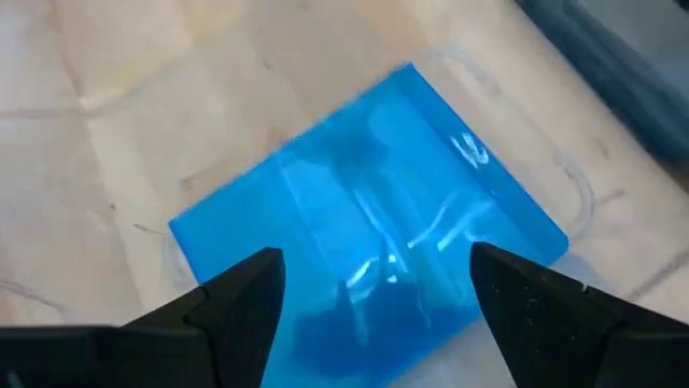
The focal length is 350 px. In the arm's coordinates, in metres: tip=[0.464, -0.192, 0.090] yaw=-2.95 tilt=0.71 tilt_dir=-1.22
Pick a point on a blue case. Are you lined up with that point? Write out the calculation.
Blue case: at (366, 243)
Spot straight below the gripper: (388, 281)
Error right in the picture ≈ -0.011 m
Error up in the picture ≈ 0.021 m
Picture right, in the arm's axes = (cos(yaw), sin(yaw)) = (cos(-2.95), sin(-2.95)) = (-0.982, -0.190)
Picture up, in the arm's axes = (-sin(yaw), cos(yaw)) = (0.190, -0.982)
Move = error right × picture right + error up × picture up = -0.011 × (-0.982, -0.190) + 0.021 × (0.190, -0.982) = (0.015, -0.019) m
Target = tip + move = (0.464, -0.192) + (0.015, -0.019) = (0.479, -0.211) m
Length of the move = √(0.015² + (-0.019)²) = 0.024 m
Lined up (within 0.02 m)? 0.024 ≥ 0.02, so no
